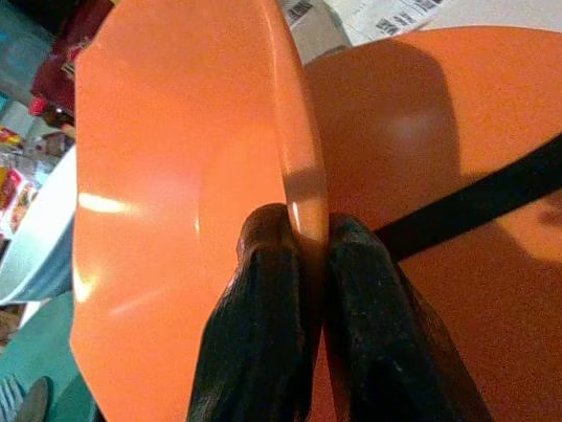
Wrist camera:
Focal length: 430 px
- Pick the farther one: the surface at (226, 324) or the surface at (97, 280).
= surface at (97, 280)
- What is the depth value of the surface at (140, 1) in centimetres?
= 16.3
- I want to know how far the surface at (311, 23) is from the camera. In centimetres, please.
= 28.4
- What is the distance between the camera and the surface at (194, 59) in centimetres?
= 16.5
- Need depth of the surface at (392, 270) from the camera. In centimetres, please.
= 7.1
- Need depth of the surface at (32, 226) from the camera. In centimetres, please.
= 38.4
